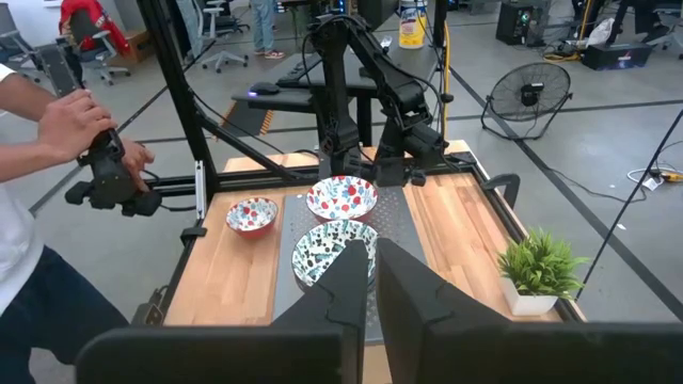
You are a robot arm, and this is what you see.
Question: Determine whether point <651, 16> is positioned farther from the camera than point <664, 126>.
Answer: yes

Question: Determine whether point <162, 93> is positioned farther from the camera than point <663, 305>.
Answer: yes

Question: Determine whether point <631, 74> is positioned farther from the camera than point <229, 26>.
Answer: no

